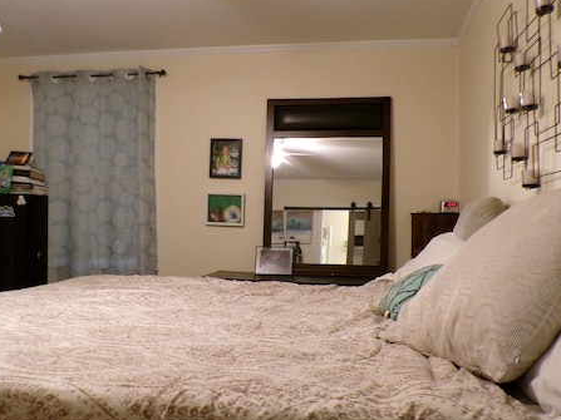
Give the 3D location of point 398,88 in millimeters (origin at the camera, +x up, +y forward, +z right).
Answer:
(949, 3595, 930)

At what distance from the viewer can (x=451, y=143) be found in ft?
11.5

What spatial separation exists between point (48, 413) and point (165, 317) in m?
0.78

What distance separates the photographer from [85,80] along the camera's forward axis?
13.0 feet

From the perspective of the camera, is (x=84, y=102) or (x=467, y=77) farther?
(x=84, y=102)

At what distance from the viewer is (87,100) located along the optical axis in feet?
12.9

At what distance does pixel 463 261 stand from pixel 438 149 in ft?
8.76

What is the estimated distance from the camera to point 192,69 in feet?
12.8

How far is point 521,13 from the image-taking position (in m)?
2.07

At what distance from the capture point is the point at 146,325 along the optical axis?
4.59 feet

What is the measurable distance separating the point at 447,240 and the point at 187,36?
268 centimetres

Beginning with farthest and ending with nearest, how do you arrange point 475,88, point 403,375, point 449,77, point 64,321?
1. point 449,77
2. point 475,88
3. point 64,321
4. point 403,375

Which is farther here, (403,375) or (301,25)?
(301,25)

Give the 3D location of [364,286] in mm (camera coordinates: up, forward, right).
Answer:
(-406, 2335, 445)

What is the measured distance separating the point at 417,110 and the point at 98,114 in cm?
265

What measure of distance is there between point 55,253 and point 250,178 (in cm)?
176

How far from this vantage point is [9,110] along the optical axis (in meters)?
4.14

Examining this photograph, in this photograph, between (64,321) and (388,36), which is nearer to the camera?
(64,321)

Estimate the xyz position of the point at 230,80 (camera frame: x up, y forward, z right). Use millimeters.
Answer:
(1065, 3839, -414)

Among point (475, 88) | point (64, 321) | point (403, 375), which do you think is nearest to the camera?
point (403, 375)

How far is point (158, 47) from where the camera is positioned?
12.6ft

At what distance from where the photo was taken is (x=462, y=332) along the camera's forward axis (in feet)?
2.92

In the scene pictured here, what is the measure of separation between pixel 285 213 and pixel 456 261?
258cm
